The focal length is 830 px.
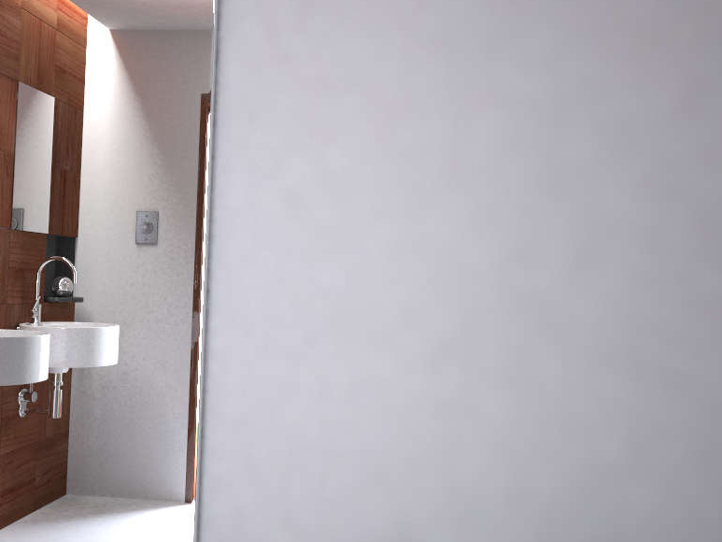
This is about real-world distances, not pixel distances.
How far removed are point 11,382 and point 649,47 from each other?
128cm

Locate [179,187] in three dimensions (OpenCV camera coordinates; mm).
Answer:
(-325, -150, 1483)

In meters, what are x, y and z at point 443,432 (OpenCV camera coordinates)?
(0.14, 0.28, 1.44)

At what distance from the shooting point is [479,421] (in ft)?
4.71

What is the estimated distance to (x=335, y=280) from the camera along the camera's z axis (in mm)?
1469

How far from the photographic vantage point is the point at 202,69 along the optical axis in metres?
1.48

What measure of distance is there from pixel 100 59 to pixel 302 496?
869 mm

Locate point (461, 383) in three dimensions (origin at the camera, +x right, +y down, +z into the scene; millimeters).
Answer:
(175, 195, 1440)

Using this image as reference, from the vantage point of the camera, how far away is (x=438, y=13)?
4.77 feet

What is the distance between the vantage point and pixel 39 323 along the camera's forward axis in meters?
1.51

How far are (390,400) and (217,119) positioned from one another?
1.95 ft

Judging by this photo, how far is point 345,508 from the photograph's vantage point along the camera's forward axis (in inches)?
57.5

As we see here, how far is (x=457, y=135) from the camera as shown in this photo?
1.45 metres

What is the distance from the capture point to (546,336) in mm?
1425

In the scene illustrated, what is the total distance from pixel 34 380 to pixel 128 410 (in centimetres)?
19

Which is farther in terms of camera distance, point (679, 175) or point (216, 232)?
point (216, 232)

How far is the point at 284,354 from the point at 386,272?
0.23 m

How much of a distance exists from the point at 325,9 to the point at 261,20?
12 cm

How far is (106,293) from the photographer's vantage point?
4.91 ft

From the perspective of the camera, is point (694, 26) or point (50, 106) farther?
point (50, 106)
